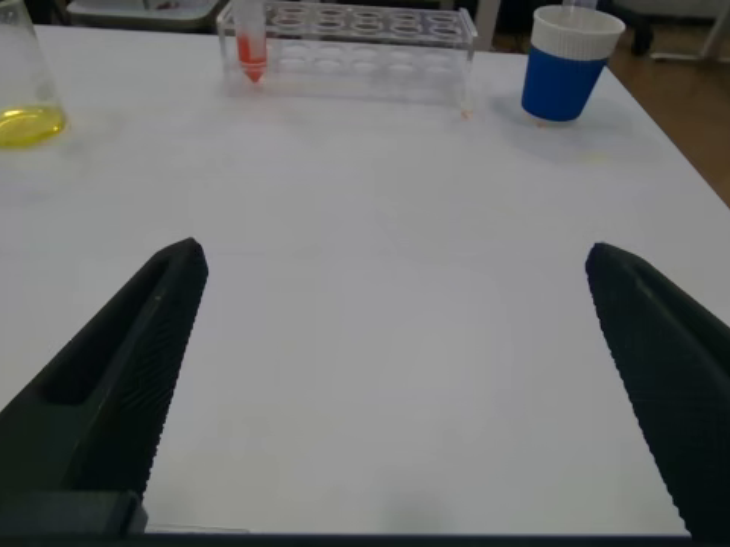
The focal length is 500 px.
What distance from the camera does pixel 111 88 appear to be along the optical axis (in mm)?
499

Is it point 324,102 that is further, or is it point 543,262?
point 324,102

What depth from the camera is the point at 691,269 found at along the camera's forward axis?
345 millimetres

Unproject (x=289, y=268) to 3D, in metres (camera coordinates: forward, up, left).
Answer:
(0.323, 0.003, 0.049)

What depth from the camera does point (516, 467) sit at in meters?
0.23

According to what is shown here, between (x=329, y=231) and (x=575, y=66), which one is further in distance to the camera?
(x=575, y=66)

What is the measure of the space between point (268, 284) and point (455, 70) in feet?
1.04

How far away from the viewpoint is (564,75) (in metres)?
0.45

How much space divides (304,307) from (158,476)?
121mm

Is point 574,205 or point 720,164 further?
point 720,164

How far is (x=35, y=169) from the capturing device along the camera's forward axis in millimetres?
389

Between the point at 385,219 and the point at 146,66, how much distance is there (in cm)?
36.7

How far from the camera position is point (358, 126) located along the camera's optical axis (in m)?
0.47

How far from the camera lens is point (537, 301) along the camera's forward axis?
0.31 m

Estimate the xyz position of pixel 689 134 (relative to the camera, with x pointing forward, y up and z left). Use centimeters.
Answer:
(208.9, 58.8, -137.3)

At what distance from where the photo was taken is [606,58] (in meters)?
0.45

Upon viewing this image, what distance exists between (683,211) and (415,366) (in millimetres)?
275

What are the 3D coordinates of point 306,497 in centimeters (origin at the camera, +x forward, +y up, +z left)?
(21.9, -10.1, 2.6)

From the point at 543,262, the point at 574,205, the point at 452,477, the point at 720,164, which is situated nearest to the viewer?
the point at 452,477

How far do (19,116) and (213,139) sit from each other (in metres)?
0.15

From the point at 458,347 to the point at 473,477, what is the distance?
0.08 metres

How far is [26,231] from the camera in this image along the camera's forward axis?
1.097 feet

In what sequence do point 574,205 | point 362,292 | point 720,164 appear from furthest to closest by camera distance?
point 720,164, point 574,205, point 362,292
